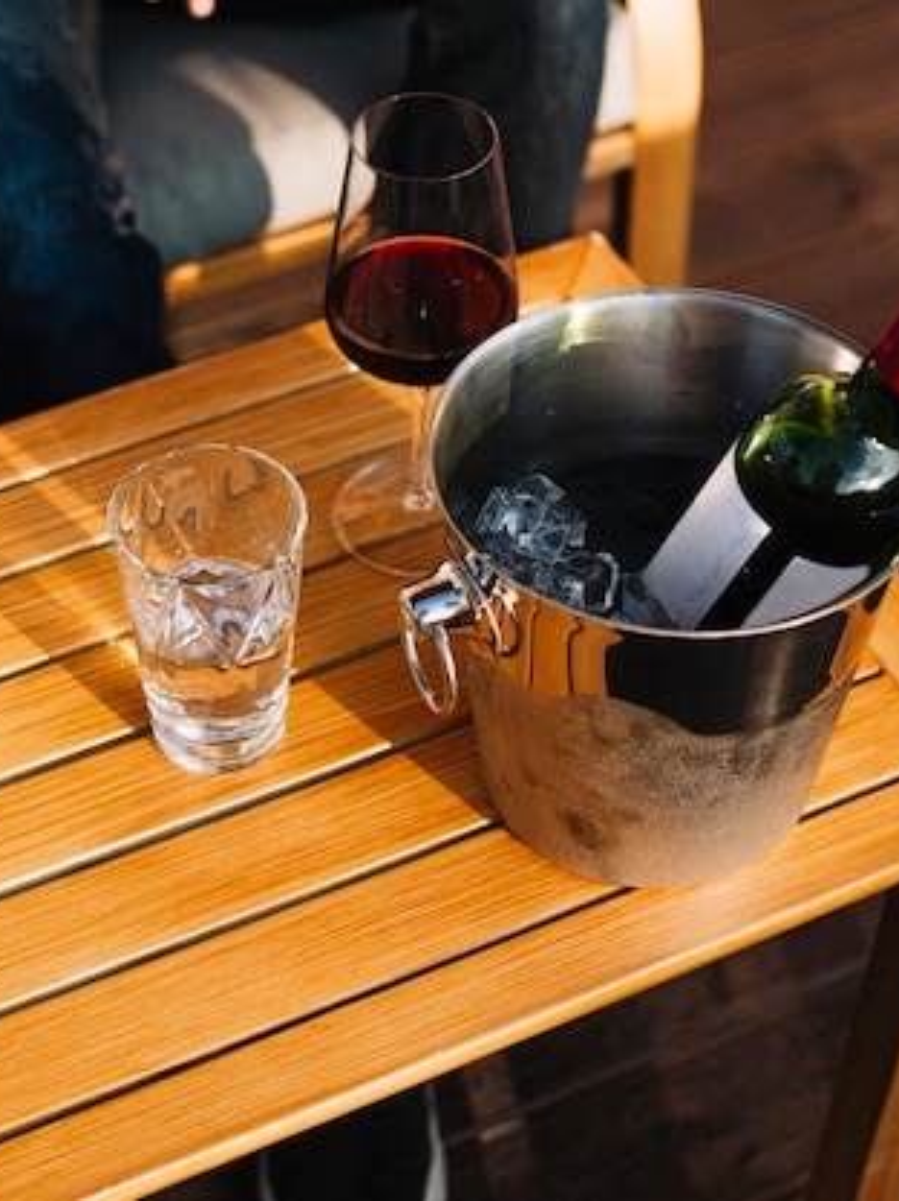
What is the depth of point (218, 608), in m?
1.03
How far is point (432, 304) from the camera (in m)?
1.06
